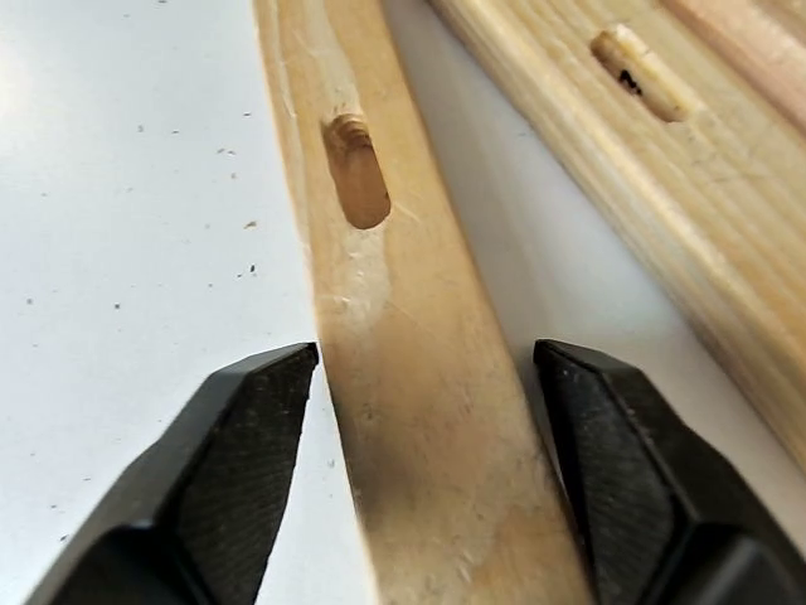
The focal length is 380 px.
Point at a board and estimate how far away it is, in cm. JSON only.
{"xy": [457, 501], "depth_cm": 7.4}
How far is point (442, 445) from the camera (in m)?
0.077
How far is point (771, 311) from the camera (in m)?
0.081
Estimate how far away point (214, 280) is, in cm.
11.4
